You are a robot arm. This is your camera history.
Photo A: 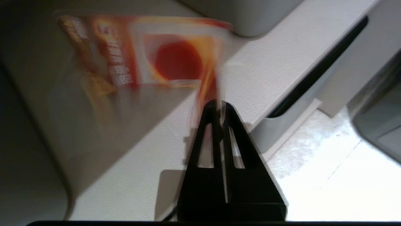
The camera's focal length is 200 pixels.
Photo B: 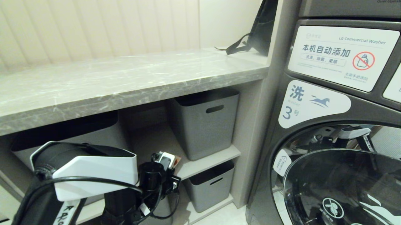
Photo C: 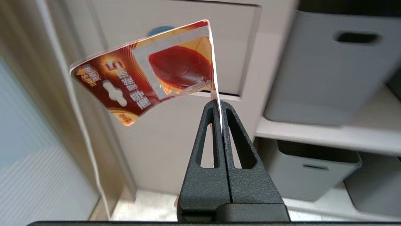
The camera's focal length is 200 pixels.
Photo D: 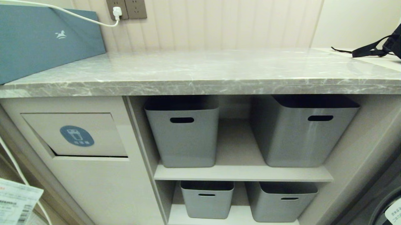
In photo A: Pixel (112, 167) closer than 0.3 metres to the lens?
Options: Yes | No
Yes
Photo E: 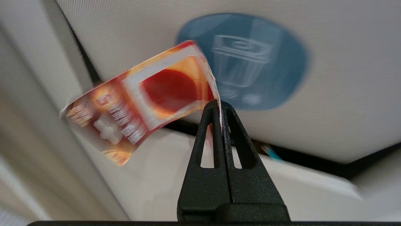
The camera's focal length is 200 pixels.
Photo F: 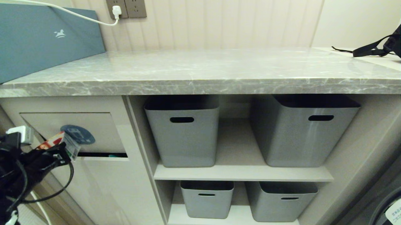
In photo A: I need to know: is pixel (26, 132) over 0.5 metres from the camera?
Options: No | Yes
No
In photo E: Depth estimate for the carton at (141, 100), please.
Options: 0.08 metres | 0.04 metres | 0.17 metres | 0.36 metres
0.17 metres
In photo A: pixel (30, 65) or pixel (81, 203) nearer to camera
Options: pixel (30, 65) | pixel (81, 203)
pixel (81, 203)
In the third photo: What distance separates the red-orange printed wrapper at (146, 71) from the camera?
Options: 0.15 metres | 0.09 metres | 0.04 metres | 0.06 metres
0.15 metres
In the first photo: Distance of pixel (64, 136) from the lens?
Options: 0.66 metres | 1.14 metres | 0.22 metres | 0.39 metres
0.22 metres
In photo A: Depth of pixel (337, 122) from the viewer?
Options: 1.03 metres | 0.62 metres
0.62 metres
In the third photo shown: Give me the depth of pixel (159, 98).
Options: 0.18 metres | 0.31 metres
0.18 metres
